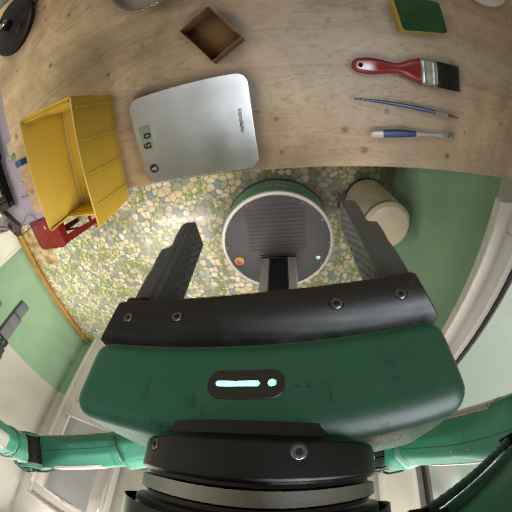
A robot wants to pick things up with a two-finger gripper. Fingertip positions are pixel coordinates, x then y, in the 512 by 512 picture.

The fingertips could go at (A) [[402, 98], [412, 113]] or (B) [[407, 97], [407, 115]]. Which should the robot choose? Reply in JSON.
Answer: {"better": "B", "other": "slips"}

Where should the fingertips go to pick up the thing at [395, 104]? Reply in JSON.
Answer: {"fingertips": [[412, 115], [413, 98]]}

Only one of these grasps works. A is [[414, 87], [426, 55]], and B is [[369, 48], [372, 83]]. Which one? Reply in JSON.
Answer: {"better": "A", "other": "off_balance"}

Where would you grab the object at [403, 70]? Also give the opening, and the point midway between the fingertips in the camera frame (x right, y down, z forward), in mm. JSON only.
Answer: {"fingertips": [[406, 86], [420, 52]], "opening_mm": 79, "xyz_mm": [276, -327, 292]}

